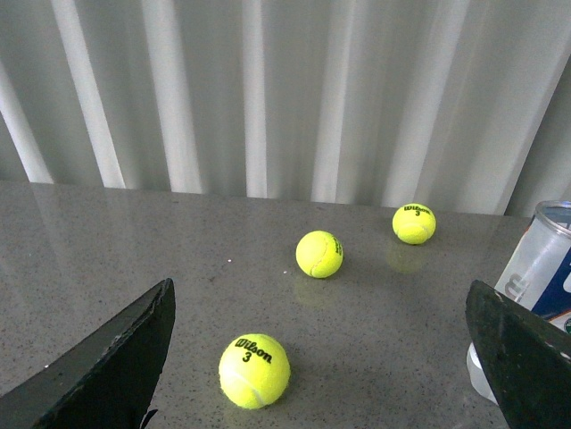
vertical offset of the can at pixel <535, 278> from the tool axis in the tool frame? 4.8 inches down.
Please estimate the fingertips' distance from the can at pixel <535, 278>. 11.1 inches.
